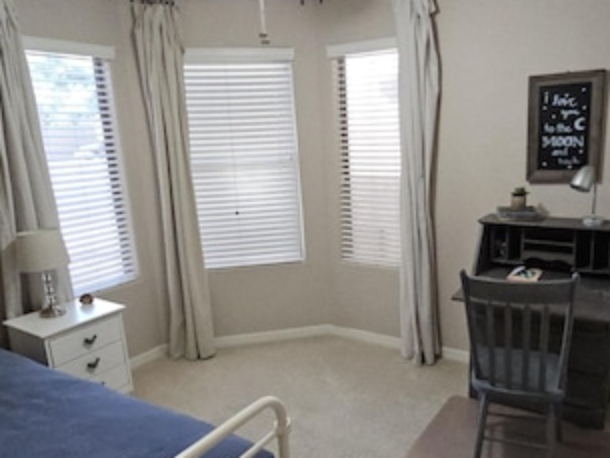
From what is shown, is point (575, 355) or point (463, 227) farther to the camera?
point (463, 227)

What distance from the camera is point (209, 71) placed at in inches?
142

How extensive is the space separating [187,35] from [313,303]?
6.85 ft

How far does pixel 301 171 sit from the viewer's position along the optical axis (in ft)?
12.4

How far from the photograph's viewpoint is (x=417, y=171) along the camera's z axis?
3.22 m

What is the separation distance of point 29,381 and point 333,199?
7.53 ft

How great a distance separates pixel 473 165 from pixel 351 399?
63.2 inches

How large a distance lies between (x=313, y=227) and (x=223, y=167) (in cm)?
78

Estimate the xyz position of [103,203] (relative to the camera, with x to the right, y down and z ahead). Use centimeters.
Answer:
(-130, -16, 350)

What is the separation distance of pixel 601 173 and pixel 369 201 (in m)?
1.51

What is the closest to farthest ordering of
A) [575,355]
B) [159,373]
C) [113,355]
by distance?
1. [575,355]
2. [113,355]
3. [159,373]

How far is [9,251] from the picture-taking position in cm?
289

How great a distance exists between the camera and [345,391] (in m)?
3.13

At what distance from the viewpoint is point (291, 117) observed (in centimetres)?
374

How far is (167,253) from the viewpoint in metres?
3.63

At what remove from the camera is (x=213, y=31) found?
3.54 m

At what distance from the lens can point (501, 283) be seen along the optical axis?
200cm

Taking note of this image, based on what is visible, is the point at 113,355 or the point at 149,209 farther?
the point at 149,209

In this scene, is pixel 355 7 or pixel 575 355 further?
pixel 355 7

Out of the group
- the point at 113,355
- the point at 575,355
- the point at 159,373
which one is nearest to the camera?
the point at 575,355

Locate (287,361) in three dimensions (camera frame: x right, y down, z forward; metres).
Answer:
(-0.11, 0.93, 3.60)

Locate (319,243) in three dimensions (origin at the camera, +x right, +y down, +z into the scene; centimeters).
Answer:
(13, 11, 392)

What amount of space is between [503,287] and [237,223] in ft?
7.35
